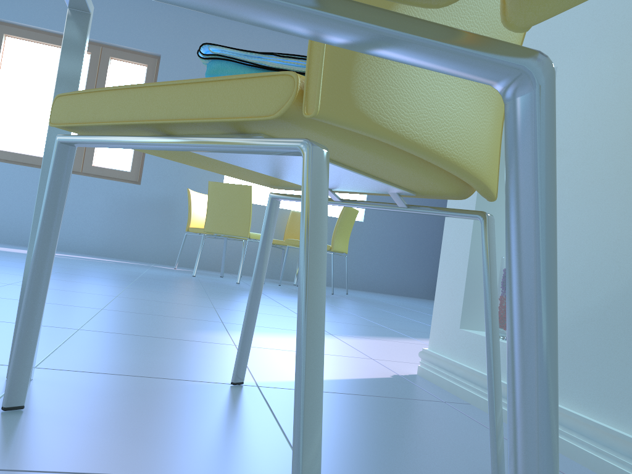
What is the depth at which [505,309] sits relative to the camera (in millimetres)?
1023

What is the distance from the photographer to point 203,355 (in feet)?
3.71

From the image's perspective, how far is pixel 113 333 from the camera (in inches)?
48.8

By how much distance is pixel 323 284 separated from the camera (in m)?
0.40

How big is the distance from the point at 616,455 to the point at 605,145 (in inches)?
17.1

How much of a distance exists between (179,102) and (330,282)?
5.13 m

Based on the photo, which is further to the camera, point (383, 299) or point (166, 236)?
point (166, 236)

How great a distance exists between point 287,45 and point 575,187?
5.05 m

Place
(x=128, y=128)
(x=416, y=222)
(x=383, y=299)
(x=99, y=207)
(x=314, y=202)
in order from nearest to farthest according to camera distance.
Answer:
(x=314, y=202)
(x=128, y=128)
(x=383, y=299)
(x=99, y=207)
(x=416, y=222)

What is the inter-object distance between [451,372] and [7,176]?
4.89 meters

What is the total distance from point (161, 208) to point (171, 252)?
0.43 m

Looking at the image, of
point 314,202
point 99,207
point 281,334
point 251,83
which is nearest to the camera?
point 314,202

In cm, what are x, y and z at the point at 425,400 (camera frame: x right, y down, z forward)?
(20, 30, 101)

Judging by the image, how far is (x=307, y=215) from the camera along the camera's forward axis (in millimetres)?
395

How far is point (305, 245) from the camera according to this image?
1.28 ft

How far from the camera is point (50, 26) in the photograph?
4976 mm

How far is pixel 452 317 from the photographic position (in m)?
1.18

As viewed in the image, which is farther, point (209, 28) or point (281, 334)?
point (209, 28)

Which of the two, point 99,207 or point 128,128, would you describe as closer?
point 128,128

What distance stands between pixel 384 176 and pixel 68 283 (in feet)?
6.31

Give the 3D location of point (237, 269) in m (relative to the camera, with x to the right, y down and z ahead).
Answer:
(-0.77, 0.32, 5.37)

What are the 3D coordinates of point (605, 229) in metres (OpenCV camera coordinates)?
(0.42, -0.01, 0.79)

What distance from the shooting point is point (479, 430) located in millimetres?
854
